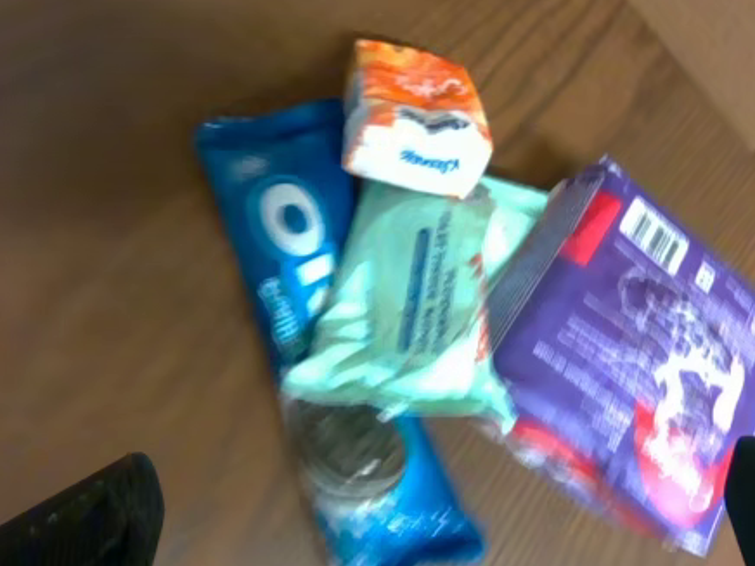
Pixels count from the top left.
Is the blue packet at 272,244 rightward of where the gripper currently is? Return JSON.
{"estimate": false}
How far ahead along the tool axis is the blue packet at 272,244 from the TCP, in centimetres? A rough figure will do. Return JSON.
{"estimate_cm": 13}
